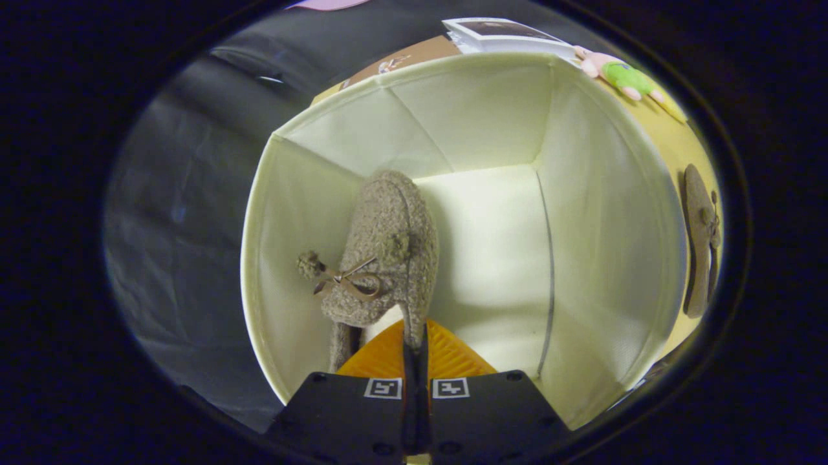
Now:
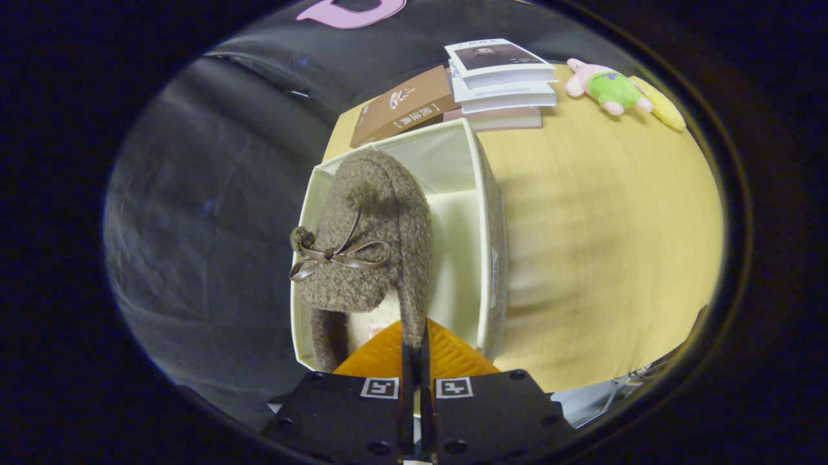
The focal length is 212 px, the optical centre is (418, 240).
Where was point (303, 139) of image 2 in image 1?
[269, 123]
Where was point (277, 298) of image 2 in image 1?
hidden
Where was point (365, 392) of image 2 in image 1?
on the gripper
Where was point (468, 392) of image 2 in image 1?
on the gripper
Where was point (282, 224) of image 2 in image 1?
hidden
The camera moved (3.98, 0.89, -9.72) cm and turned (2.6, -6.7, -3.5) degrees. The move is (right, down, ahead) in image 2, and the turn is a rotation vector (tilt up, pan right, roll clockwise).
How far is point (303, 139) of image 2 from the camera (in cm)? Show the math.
Match in image 1: (269, 123)
Lens distortion: too large to triangulate
Depth ~ 63.8 cm
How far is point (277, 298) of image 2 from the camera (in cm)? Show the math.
Match in image 1: hidden, so can't triangulate
Depth ~ 58.2 cm
